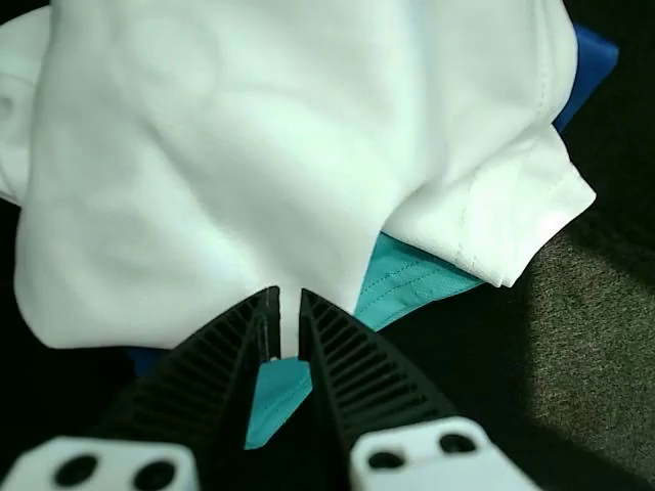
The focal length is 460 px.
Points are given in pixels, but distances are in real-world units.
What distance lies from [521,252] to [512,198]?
2.0cm

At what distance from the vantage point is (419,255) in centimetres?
18.5

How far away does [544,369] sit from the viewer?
0.700 ft

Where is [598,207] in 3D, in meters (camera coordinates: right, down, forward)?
(0.113, -0.012, 0.188)

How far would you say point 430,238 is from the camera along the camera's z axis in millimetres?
162

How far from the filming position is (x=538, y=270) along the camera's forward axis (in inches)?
7.78

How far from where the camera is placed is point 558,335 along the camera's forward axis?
0.207 metres

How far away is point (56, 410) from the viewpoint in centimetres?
22.9

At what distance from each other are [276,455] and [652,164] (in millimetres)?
211

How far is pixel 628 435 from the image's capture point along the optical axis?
22.5 centimetres

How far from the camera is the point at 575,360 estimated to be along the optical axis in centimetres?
21.2

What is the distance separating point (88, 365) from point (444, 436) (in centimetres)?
19.3

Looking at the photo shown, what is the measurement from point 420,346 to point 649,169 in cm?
11.6

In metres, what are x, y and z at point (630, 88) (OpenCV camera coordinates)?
(0.116, -0.055, 0.171)

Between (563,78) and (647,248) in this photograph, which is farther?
(647,248)

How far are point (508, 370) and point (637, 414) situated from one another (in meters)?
0.069

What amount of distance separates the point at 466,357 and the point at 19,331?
20.5cm

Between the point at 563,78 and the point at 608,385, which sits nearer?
the point at 563,78

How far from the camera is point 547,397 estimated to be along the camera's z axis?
218mm

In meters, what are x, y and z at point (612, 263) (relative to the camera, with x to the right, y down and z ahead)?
(0.124, 0.011, 0.196)
